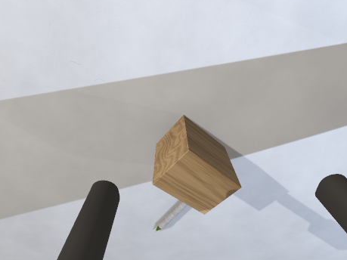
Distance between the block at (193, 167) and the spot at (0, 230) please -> 334 millimeters
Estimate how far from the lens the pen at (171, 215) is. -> 278 millimeters
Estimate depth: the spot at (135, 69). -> 193 millimeters
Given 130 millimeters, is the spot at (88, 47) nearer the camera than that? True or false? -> False
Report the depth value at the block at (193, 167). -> 165 millimeters
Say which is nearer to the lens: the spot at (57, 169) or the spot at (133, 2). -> The spot at (133, 2)
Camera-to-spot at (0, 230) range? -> 300 millimeters
